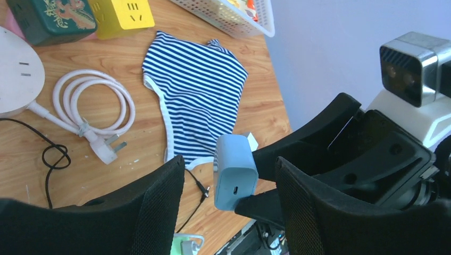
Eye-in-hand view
Query: In a mirrored copy of the camera image, which side of the round white socket hub would the grey-blue charger plug appear on: right or left? Return JSON.
Result: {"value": "left"}
Query: If the arm must stay on the far side of the round white socket hub from the grey-blue charger plug, which side of the round white socket hub should it be on, left or right? Return JSON.
Result: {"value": "left"}
Query: If you swept your gaze across the photo from one side edge to the other, which edge, right or left, should you start from to reach the green dragon-printed box at (x=55, y=21) as early as possible? Return JSON.
Result: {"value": "left"}
Query: With only the camera's flash lighting them and equally reflective surfaces, which should I tell someone will look dimmer, the round white socket hub or the grey-blue charger plug? Return JSON.
Result: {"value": "the round white socket hub"}
